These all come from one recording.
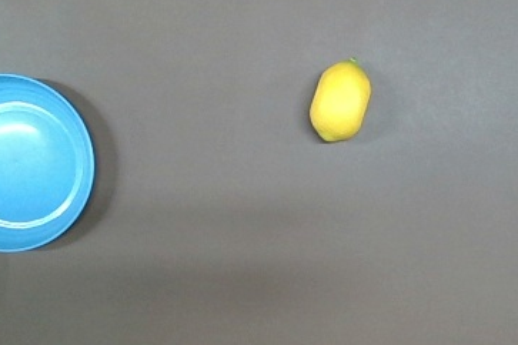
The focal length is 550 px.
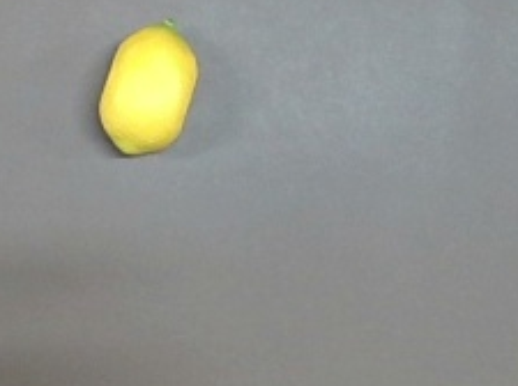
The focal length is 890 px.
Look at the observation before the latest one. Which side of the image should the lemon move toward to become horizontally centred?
left
